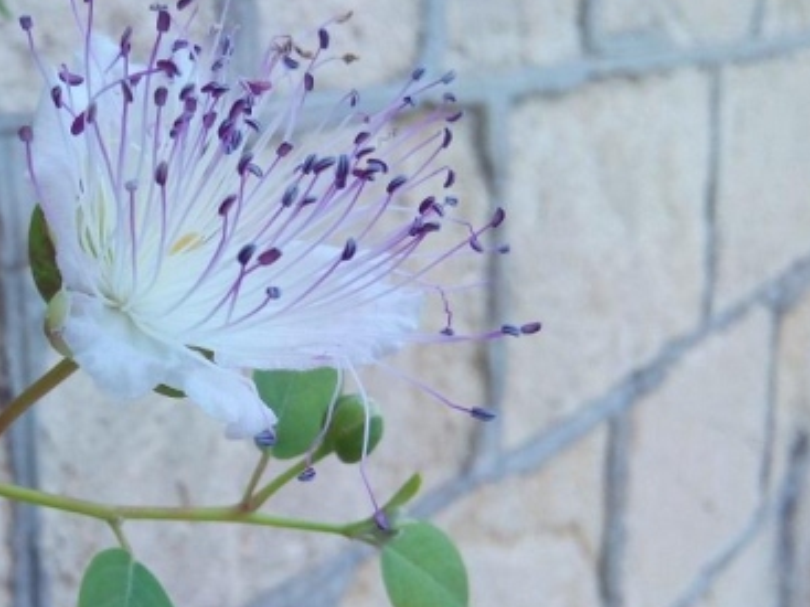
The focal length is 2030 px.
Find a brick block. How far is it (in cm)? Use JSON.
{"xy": [601, 239], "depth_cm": 67.0}
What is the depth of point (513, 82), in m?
0.608
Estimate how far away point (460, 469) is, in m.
0.616
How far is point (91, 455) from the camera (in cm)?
48.7
